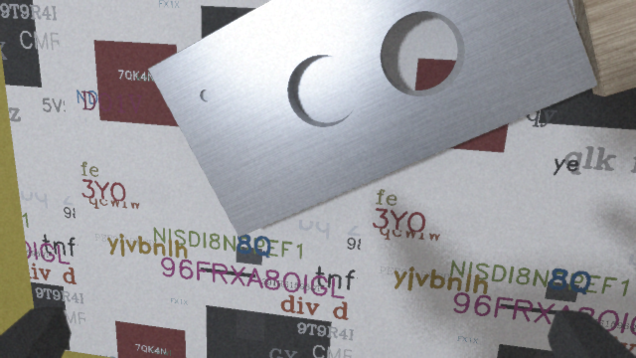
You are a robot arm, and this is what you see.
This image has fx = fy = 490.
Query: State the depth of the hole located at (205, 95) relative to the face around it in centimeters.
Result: 0.3 cm.
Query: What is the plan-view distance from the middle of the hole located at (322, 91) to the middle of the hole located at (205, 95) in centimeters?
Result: 6.8 cm.
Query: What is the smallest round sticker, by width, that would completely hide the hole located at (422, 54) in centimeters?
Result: 4.4 cm.
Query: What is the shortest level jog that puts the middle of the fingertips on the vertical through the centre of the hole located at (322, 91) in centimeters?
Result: 3.9 cm.
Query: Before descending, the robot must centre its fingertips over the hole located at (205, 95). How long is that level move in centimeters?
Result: 9.6 cm.
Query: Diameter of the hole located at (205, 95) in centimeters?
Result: 0.7 cm.
